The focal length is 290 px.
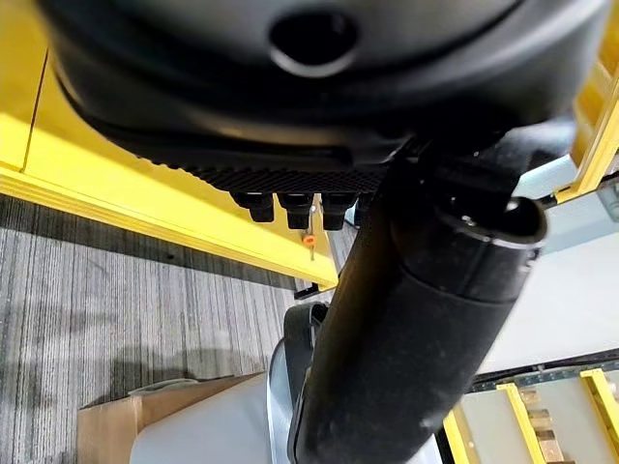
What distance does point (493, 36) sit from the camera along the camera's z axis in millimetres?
41

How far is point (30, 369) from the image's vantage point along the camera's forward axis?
1.440 feet

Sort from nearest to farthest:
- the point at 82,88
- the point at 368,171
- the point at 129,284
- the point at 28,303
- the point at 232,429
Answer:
the point at 82,88, the point at 368,171, the point at 232,429, the point at 28,303, the point at 129,284

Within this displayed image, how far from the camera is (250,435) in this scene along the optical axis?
0.29m

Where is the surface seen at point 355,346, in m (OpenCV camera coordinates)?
(0.008, 0.026, 0.075)

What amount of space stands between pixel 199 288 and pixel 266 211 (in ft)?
2.24

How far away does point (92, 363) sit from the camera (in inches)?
19.81

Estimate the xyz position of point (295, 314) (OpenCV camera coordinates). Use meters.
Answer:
(-0.029, 0.070, 0.294)

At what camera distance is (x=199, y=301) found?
2.353ft

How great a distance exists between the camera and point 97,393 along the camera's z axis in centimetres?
49.3

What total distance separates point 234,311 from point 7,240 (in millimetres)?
458

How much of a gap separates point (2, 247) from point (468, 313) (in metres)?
0.68

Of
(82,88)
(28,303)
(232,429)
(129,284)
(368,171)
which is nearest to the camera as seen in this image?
(82,88)

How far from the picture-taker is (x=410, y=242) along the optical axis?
61mm

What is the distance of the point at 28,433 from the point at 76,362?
108 millimetres

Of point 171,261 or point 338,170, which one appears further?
point 171,261

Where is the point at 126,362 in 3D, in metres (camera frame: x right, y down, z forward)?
(-0.367, 0.217, 0.546)

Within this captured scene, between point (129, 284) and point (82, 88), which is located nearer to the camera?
point (82, 88)

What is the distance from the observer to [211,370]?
0.67m

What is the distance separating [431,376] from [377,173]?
0.171 ft

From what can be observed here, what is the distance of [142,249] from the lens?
653mm
